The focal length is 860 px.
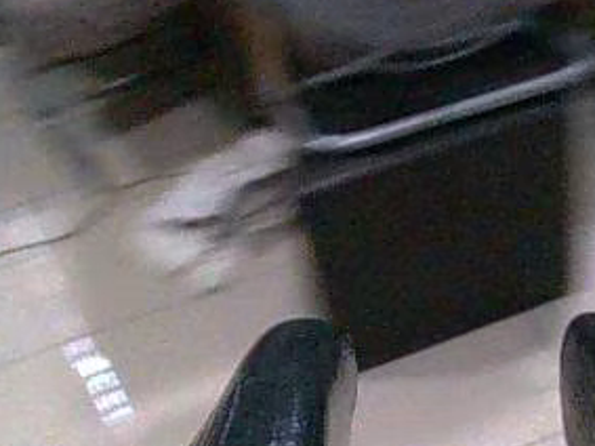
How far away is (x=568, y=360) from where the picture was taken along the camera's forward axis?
0.096m

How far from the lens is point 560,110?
39.45 inches

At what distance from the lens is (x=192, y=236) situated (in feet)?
4.787

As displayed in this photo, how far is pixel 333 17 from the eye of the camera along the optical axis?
100.2 cm

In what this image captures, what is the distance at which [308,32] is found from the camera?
1020mm

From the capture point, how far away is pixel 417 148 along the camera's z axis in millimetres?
988

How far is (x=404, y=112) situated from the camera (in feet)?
3.351

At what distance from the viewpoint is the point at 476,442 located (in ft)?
3.252
